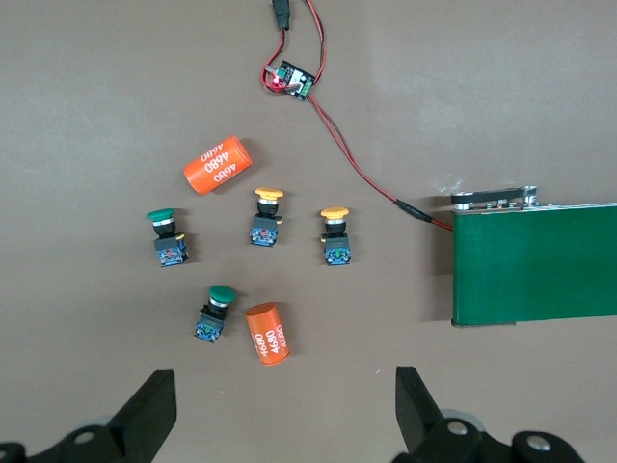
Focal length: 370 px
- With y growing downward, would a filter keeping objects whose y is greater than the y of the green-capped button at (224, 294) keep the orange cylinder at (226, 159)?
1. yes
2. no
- 2
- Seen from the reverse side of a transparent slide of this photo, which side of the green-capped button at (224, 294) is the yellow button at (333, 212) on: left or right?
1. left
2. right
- 1
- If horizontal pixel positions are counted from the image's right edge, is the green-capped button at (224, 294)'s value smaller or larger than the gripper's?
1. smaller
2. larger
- 2
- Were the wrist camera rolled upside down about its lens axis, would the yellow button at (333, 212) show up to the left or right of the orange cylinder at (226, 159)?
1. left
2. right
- 1
